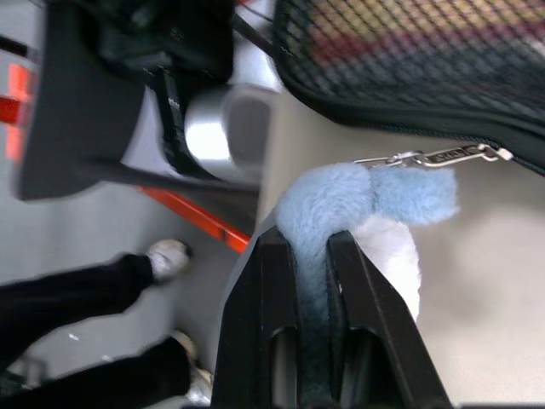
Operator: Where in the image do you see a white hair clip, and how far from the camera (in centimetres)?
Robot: not in frame
Operator: The surface at (180, 117) and the fluffy blue zipper charm at (341, 205): which is further from the camera?
Robot: the surface at (180, 117)
